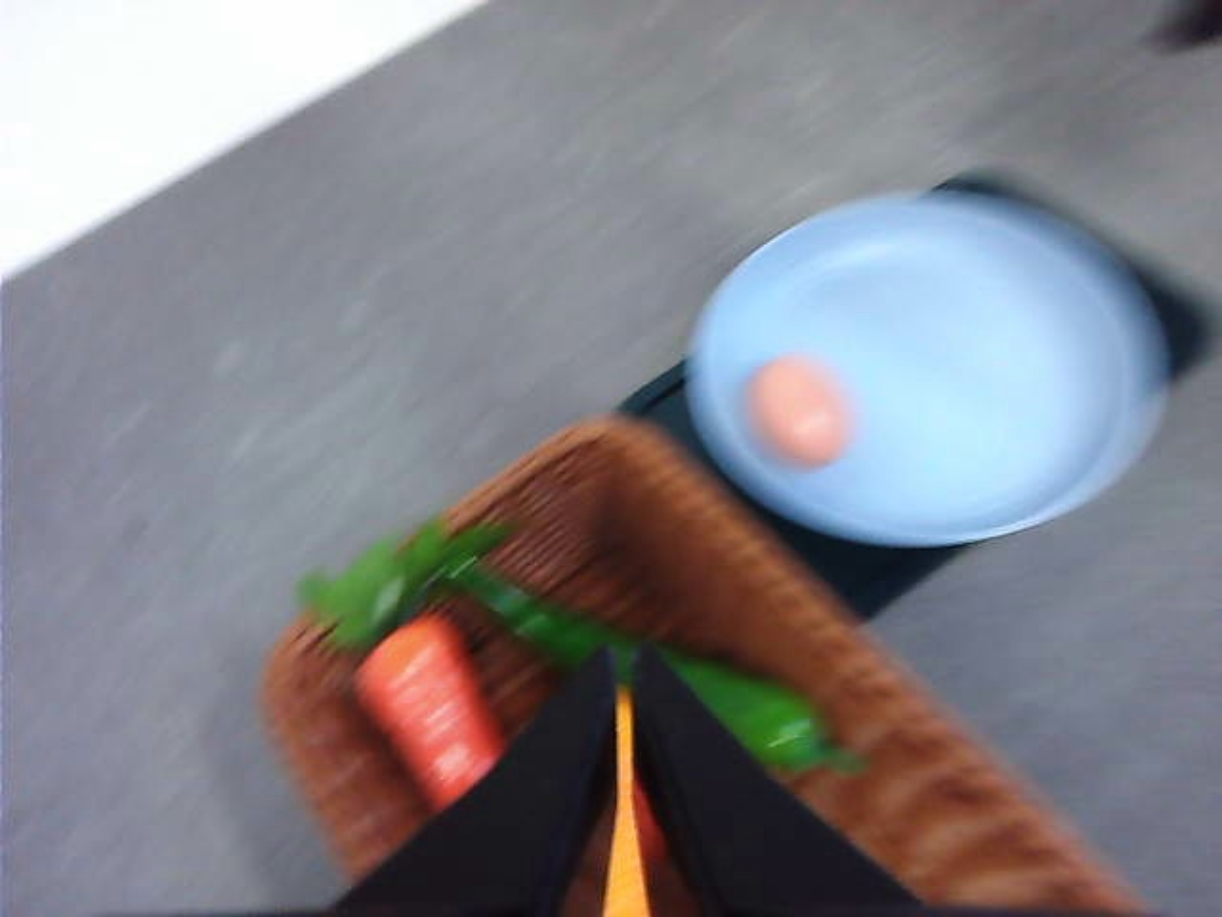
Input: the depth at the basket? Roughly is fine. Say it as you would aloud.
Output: Four hundred six millimetres.
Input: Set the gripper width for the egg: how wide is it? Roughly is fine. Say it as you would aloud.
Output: Forty-four millimetres.
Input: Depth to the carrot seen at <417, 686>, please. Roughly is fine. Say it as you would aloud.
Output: Three hundred thirty-eight millimetres.
